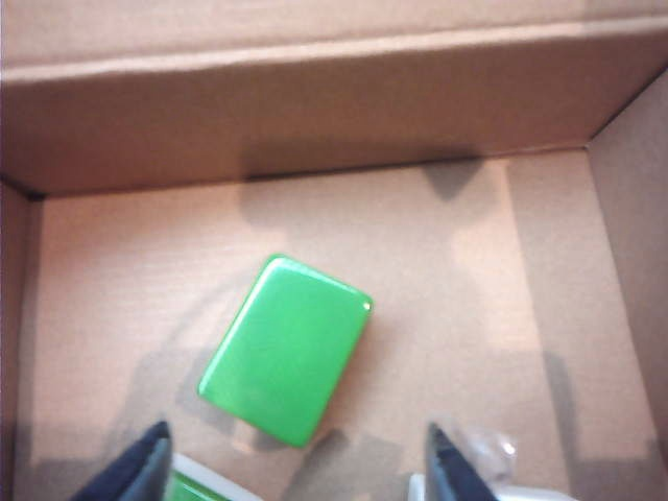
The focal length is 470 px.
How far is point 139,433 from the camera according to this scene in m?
0.137

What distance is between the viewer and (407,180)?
0.519 ft

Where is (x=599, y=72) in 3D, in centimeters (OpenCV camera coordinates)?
(6.5, -4.5, 12.0)

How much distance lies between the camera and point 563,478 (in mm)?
136

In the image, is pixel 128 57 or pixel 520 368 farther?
pixel 520 368

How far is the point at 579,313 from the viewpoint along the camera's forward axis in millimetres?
148

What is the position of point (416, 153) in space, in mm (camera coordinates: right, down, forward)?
(24, -31, 151)

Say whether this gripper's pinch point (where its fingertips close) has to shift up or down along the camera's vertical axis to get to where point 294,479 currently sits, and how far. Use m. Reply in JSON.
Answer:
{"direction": "down", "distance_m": 0.027}

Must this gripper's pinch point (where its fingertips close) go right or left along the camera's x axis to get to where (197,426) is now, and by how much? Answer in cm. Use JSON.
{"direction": "left", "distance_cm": 3.3}

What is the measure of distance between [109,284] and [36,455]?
0.170 ft

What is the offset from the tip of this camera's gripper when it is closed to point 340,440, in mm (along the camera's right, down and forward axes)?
(9, 17, 43)

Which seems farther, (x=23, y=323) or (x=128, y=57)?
(x=23, y=323)

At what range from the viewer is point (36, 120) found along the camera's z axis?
11.4 cm

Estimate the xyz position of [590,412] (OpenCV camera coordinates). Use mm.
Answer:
(73, 48, 141)

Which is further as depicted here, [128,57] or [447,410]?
[447,410]

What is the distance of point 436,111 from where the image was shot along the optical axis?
5.06 inches

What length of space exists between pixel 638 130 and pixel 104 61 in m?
0.136

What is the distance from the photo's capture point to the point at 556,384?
0.469 ft

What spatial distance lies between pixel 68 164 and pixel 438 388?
0.411ft

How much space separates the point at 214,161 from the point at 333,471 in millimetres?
97

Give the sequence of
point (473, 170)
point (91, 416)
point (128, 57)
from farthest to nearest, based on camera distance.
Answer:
1. point (473, 170)
2. point (91, 416)
3. point (128, 57)

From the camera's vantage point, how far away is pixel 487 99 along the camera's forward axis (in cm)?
12.6

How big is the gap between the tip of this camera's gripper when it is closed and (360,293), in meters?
0.042

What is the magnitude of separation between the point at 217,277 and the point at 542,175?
0.112 m

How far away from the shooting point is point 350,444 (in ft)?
0.450

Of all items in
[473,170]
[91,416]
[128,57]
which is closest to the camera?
[128,57]

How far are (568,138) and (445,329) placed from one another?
7.3cm
